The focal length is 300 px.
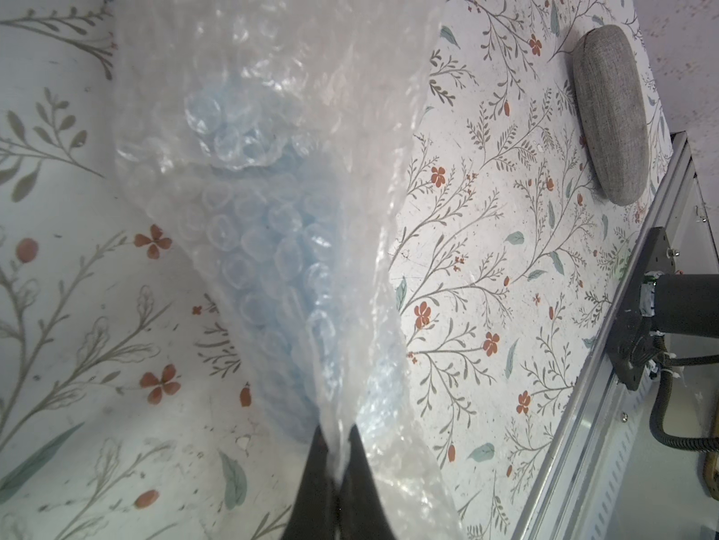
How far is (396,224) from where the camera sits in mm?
186

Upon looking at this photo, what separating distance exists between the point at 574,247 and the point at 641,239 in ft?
0.517

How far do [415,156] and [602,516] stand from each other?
0.382m

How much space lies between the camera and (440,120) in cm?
21.1

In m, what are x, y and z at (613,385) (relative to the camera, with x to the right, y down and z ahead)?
(0.272, 0.116, 0.339)

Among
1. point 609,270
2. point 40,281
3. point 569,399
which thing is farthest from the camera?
point 609,270

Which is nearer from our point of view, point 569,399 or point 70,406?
point 70,406

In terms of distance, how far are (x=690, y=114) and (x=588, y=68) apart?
0.338 metres

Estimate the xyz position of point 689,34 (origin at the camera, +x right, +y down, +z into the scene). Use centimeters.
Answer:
(45.4, -30.4, 43.8)

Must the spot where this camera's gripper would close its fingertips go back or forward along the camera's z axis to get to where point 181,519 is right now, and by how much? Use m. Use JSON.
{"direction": "forward", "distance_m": 0.023}

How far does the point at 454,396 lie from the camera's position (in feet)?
0.692

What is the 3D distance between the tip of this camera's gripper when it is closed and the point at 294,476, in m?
0.061

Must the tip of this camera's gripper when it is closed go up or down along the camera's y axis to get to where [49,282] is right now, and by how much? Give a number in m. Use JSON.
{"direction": "up", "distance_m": 0.046}

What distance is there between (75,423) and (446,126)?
244 millimetres

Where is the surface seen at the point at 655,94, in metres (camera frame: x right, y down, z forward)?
(0.404, -0.225, 0.432)

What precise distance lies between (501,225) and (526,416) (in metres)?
0.151

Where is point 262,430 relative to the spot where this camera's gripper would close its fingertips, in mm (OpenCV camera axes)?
(-39, 18, 40)

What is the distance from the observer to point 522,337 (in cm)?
25.8

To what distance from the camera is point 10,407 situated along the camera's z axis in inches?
3.68

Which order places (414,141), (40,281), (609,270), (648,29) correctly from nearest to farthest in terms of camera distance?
(40,281), (414,141), (609,270), (648,29)

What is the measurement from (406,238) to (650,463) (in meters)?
0.430

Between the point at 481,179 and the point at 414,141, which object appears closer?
the point at 414,141

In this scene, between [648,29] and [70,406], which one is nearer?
[70,406]

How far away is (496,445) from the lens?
23.6cm

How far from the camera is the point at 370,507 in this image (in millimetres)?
62

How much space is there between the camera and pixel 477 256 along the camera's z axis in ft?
0.751

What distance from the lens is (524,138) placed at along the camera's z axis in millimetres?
263
